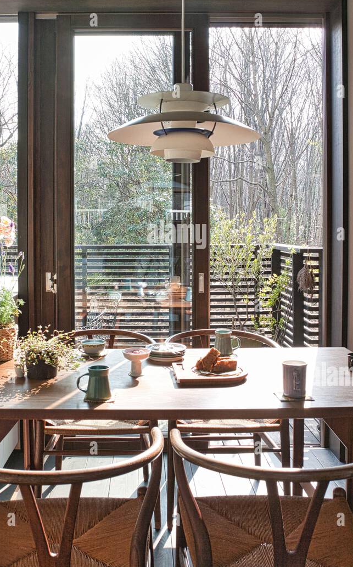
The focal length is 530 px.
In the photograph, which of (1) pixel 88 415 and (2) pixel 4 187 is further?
(2) pixel 4 187

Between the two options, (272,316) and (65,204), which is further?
(272,316)

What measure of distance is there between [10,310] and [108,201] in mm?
1092

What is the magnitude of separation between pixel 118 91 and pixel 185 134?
157cm

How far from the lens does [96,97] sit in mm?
3086

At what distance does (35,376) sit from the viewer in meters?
2.05

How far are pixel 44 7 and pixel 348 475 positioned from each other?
9.48ft

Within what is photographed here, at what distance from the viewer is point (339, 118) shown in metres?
3.03

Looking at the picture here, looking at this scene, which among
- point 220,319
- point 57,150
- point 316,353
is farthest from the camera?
point 220,319

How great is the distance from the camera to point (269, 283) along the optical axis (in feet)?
12.7

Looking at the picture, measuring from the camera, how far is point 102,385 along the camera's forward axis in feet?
5.94

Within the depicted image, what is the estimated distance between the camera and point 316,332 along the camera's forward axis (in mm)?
3623

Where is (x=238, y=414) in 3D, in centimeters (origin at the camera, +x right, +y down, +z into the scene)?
(20, 42, 172)

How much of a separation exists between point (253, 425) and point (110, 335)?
885 millimetres

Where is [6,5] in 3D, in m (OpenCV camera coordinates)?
(-0.97, -1.58, 2.97)

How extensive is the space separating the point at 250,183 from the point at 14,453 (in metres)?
2.25

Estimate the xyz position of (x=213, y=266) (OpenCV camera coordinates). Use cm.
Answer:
(26, -12, 377)

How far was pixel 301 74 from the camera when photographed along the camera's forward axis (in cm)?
334

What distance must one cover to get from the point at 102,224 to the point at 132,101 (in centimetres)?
75

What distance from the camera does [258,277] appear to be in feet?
12.7

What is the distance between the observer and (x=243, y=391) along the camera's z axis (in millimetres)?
1940

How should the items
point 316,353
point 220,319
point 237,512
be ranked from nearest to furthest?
point 237,512 → point 316,353 → point 220,319

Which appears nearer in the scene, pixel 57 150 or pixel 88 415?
pixel 88 415
